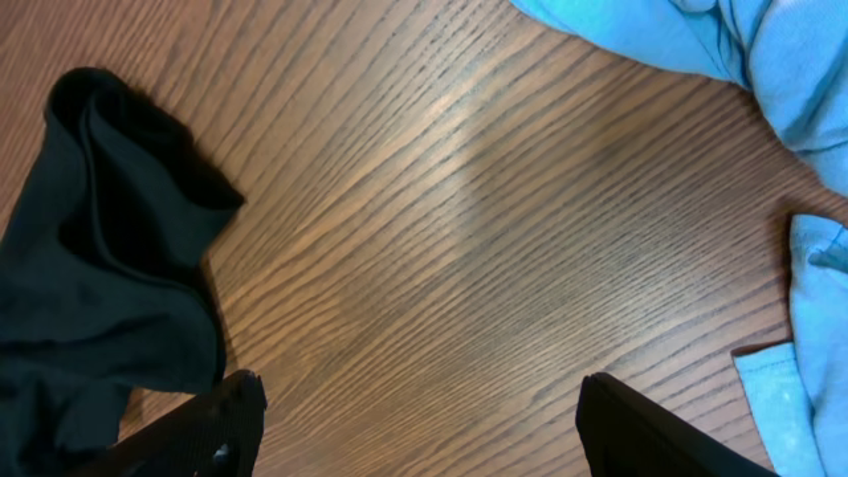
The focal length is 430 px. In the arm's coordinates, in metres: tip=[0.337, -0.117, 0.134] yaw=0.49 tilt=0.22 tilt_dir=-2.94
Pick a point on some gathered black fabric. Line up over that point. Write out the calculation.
Gathered black fabric: at (110, 326)
Where the gripper would land: (479, 208)
Offset right in the image ≈ -0.247 m
Offset up in the image ≈ -0.096 m
Image right, in the arm's axes = (cos(yaw), sin(yaw)) = (cos(0.49), sin(0.49)) = (0.882, 0.471)
Image up, in the arm's axes = (-sin(yaw), cos(yaw)) = (-0.471, 0.882)
Move = offset right × image right + offset up × image up = -0.247 × (0.882, 0.471) + (-0.096) × (-0.471, 0.882) = (-0.173, -0.201) m
New position = tip + move = (0.337, -0.117) + (-0.173, -0.201) = (0.164, -0.318) m
Length of the move = √((-0.173)² + (-0.201)²) = 0.265 m
Already lined up (within 0.02 m)? 0.265 ≥ 0.02, so no
